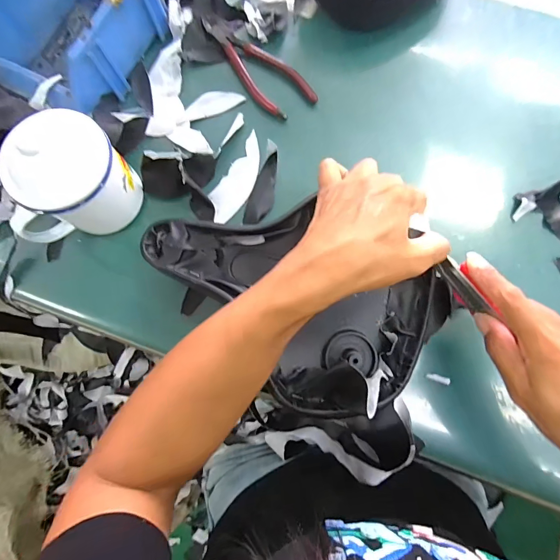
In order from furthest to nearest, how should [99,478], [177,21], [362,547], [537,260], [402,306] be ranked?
[177,21] → [537,260] → [402,306] → [99,478] → [362,547]

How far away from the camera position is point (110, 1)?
310 mm

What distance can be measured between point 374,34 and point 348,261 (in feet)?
1.041

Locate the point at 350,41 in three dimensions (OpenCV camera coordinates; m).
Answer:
(0.080, -0.269, 0.376)

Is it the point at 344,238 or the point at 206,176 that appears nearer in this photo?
the point at 344,238

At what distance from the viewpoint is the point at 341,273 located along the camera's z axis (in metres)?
0.207

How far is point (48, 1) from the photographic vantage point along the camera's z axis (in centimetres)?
37.0

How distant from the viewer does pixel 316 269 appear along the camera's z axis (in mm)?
209

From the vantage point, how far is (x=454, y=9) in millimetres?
378

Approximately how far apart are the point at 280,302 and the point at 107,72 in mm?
311

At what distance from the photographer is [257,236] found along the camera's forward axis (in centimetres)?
29.5

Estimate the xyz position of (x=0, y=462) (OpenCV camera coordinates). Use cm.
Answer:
(-55.6, 36.0, 74.1)

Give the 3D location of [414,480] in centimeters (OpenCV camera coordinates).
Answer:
(15.1, 22.2, 40.8)

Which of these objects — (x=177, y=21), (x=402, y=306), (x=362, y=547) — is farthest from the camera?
(x=177, y=21)

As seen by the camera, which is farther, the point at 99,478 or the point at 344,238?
the point at 99,478

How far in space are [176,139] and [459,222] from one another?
0.310 m

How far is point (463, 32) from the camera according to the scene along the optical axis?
1.264 ft

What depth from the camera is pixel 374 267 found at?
21.0cm

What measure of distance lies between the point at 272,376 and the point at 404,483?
253mm

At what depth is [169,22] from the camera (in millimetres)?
376

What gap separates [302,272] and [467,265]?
13.6cm

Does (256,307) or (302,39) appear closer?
(256,307)

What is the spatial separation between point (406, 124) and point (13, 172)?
0.373 meters
